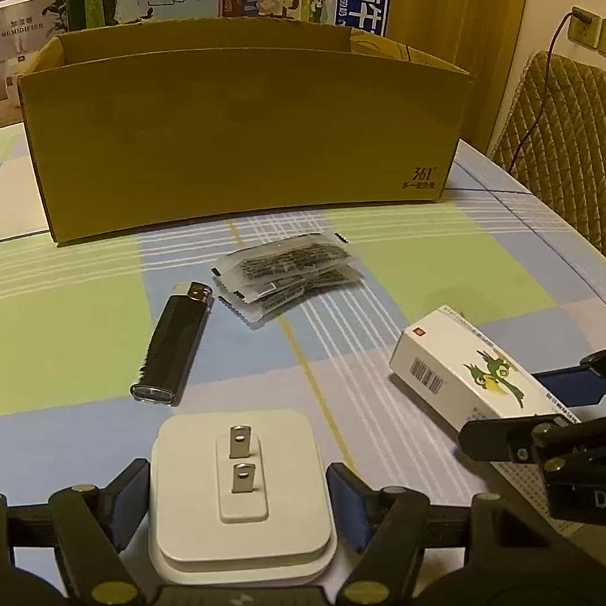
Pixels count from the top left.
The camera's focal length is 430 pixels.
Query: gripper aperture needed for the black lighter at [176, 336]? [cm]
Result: 2.4 cm wide.
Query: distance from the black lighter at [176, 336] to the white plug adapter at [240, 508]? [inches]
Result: The distance is about 4.6 in.
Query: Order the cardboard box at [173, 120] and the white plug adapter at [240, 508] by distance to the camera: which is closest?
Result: Pretty sure it's the white plug adapter.
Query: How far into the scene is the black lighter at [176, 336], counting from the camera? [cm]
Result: Roughly 22.0 cm from the viewpoint.
